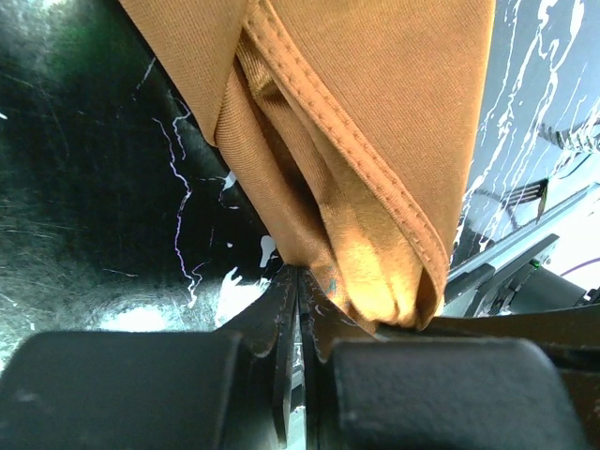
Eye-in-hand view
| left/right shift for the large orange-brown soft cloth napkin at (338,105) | right by 1.2cm |
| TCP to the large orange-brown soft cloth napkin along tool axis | 0.7cm |
